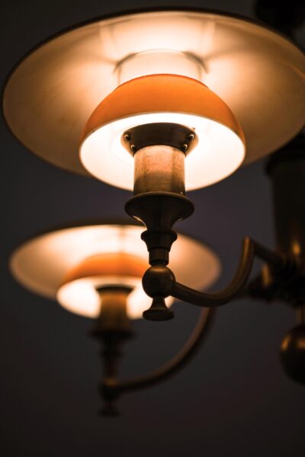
Measure how far the curved brass arm at (235, 282) and the spot at (117, 110) are from each other.
A) 8.0 inches
B) 15.1 inches
C) 28.2 inches
A
I need to know which of the spot at (225, 34) and the spot at (132, 310) is farther from the camera.
A) the spot at (225, 34)
B) the spot at (132, 310)
B
If I'm looking through this camera, how far away is the curved brass arm at (235, 282)?
A) 38.1 inches
B) 59.5 inches
C) 92.9 inches
D) 24.4 inches
A
The spot at (289, 352): more than 30 inches from the lens or not?
A) Yes
B) No
A
Now find how far the spot at (289, 352) is from the spot at (132, 310).
A) 20.5 inches
B) 10.9 inches
B
